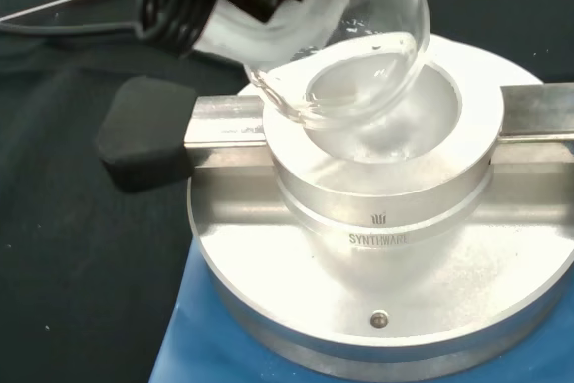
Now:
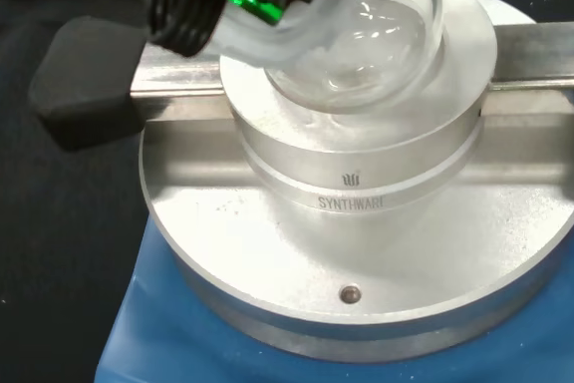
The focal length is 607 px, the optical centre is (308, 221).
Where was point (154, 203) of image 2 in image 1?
[202, 239]
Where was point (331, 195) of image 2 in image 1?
[360, 233]
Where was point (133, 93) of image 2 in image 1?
[186, 144]
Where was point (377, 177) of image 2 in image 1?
[401, 216]
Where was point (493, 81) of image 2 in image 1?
[501, 134]
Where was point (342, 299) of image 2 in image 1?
[371, 324]
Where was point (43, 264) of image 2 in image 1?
[84, 294]
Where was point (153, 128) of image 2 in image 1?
[201, 172]
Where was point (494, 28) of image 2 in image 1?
[501, 88]
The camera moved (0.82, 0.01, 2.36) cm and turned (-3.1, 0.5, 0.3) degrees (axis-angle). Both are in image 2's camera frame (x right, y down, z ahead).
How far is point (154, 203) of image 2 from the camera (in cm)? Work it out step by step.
Same point in image 1: (202, 239)
Lens distortion: small
With the camera's turn undone = (202, 239) rotated by (3.1, -0.5, -0.3) degrees = (197, 207)
Shift in x = 197 - 154 = 43 px
Pixels from centre = 197 - 308 = -111 px
Depth = (focal length × move right - pixels from centre × move ahead) / shift = (607 × 0.82 - (-111) × 2.36) / 43 = (497.74 - (-261.96)) / 43 = 759.7 / 43 = 17.7 cm
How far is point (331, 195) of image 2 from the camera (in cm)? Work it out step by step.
Same point in image 1: (360, 233)
Lens distortion: small
With the camera's turn undone = (360, 233) rotated by (3.1, -0.5, -0.3) degrees = (355, 200)
Shift in x = 355 - 331 = 24 px
Pixels from centre = 355 - 308 = 47 px
Depth = (focal length × move right - pixels from centre × move ahead) / shift = (607 × 0.82 - 47 × 2.36) / 24 = (497.74 - 110.92) / 24 = 386.82 / 24 = 16.1 cm
